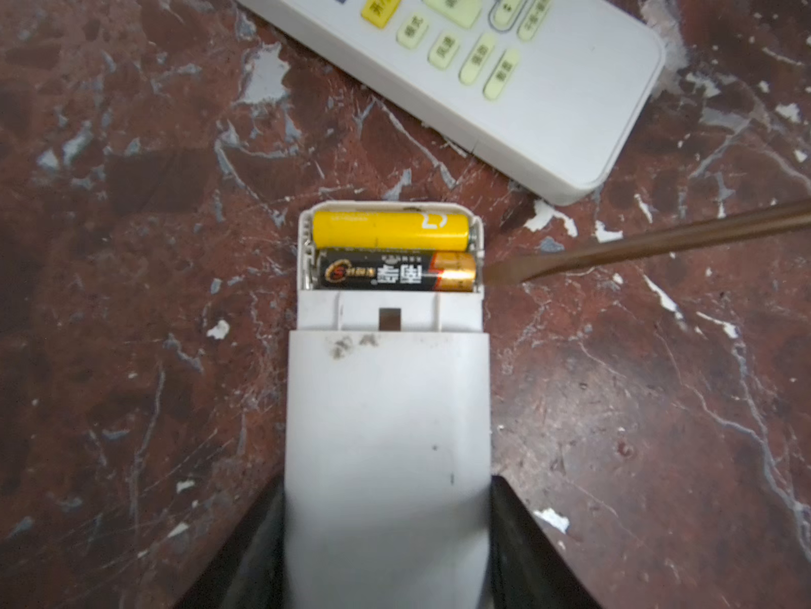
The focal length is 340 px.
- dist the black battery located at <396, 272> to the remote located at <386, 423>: 0.036 meters
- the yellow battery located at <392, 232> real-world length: 0.043 meters
